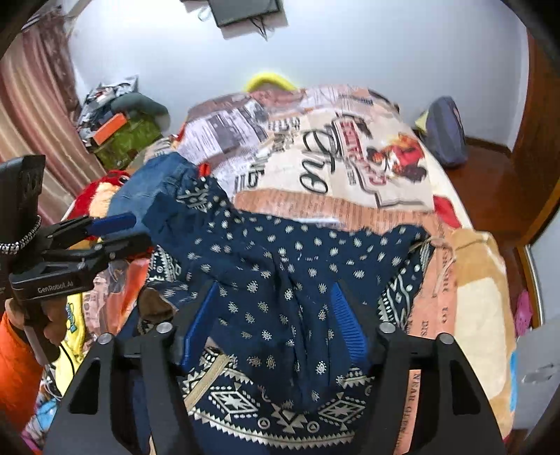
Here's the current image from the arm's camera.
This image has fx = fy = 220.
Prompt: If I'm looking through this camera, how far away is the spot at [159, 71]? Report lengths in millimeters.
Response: The spot at [159, 71] sits about 1127 millimeters away.

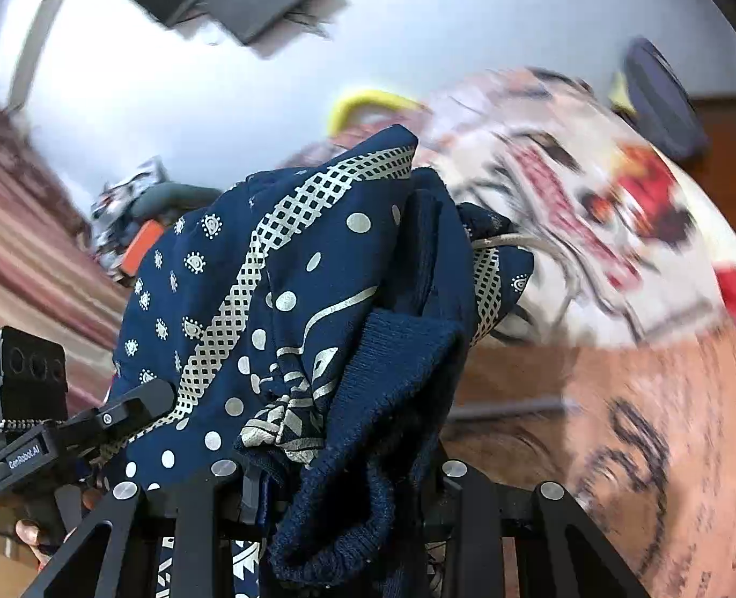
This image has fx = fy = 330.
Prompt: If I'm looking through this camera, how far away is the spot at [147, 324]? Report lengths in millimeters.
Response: The spot at [147, 324] sits about 136 millimeters away.

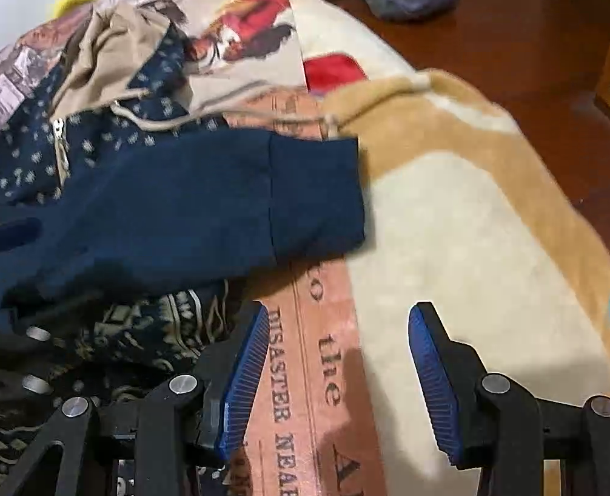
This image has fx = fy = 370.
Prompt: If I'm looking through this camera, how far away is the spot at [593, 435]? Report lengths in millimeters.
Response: The spot at [593, 435] sits about 53 millimeters away.

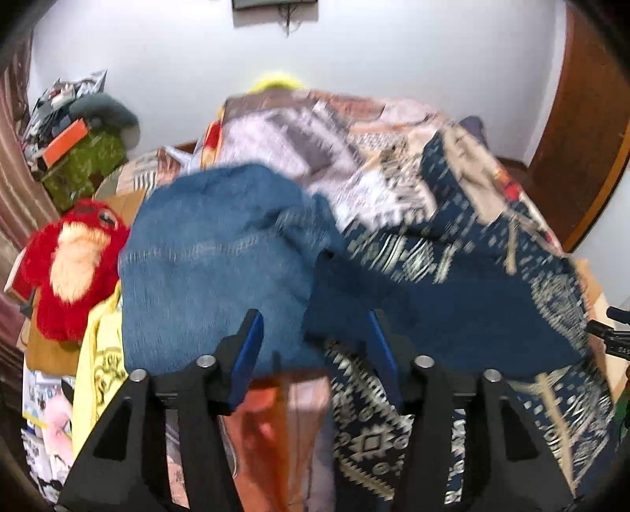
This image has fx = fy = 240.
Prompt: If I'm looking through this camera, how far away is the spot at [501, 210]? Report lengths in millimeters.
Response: The spot at [501, 210] sits about 330 millimeters away.

